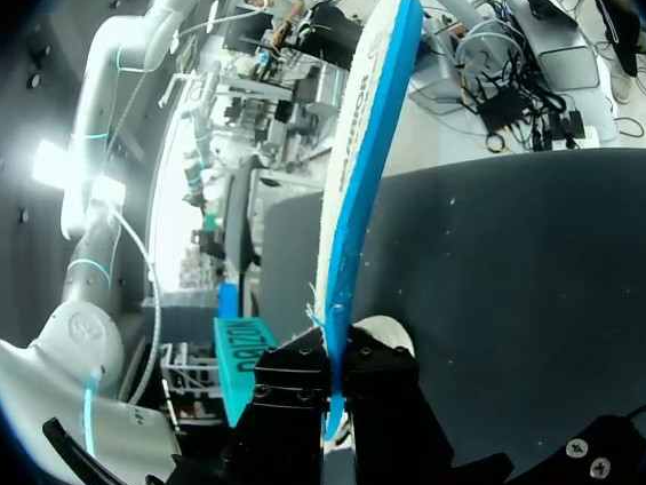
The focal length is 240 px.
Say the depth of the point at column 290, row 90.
The camera is separated from the point at column 290, row 90 by 1.88 meters.
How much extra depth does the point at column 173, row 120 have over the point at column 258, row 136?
Along the optical axis, the point at column 173, row 120 lies beyond the point at column 258, row 136 by 0.76 meters.
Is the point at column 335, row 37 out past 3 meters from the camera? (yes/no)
no
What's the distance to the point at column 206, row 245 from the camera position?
The distance from the camera to the point at column 206, row 245 is 4.67 meters.
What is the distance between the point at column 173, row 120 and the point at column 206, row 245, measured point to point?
The actual distance between the point at column 173, row 120 and the point at column 206, row 245 is close to 2.97 meters.
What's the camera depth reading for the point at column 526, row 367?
Seen from the camera, the point at column 526, row 367 lies at a depth of 0.11 meters.
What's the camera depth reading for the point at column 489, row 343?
Along the camera's viewing axis, the point at column 489, row 343 is 0.15 meters out.
